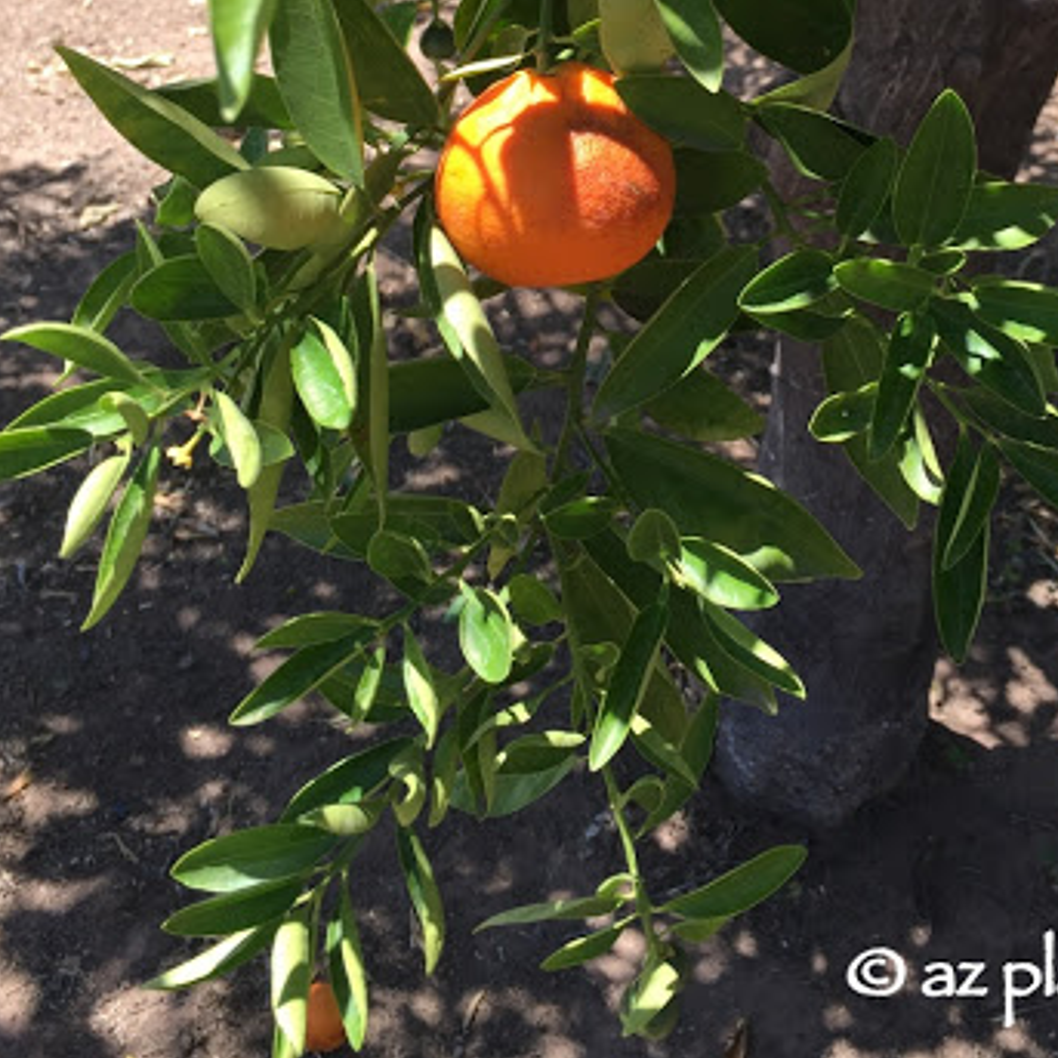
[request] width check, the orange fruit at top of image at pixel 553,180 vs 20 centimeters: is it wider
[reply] nope
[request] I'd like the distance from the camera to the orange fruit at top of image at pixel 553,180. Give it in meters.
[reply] 0.734
